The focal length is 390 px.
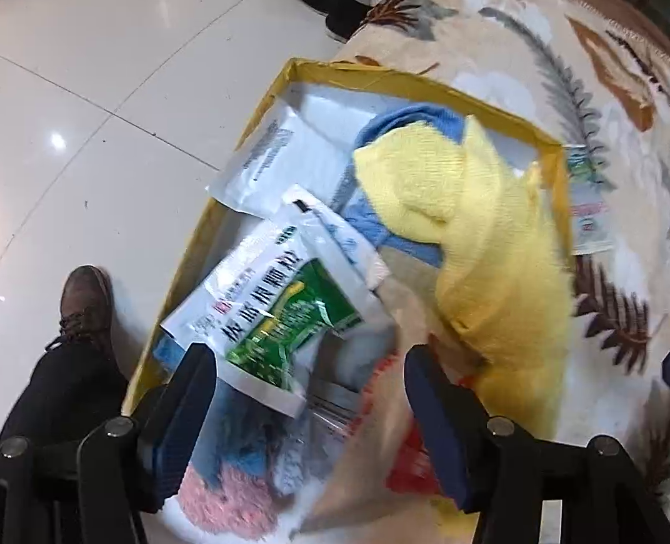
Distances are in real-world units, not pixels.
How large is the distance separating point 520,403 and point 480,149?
11.0cm

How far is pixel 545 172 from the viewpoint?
0.701ft

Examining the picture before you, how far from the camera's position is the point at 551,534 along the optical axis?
185 millimetres

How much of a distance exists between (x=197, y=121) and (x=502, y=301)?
2.339ft

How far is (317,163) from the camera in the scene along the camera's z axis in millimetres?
195

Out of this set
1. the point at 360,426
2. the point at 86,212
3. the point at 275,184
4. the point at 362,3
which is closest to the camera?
the point at 360,426

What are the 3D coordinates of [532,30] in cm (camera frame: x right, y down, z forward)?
(20.9, -24.3, 30.0)

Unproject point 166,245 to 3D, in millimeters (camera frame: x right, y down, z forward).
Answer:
(-285, -42, 607)

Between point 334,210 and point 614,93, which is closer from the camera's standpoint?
point 334,210

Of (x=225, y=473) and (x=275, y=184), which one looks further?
(x=275, y=184)

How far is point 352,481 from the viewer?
12.5cm

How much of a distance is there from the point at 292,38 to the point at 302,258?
2.738 ft

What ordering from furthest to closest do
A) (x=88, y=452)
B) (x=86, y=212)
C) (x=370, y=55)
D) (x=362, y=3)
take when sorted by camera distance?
(x=362, y=3)
(x=86, y=212)
(x=370, y=55)
(x=88, y=452)

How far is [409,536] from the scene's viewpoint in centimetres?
17.1

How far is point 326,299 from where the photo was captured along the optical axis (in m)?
0.15

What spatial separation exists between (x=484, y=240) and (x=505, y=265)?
0.01 m

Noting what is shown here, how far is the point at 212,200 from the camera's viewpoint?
0.17 meters

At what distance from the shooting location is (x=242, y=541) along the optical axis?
0.16 metres

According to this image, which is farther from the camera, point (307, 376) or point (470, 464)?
point (307, 376)

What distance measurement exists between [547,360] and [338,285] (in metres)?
0.09

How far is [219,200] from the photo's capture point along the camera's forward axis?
0.17 m

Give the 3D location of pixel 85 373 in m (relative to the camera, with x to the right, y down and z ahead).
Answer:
(-0.235, 0.100, 0.301)

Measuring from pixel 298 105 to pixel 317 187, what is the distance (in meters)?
0.07
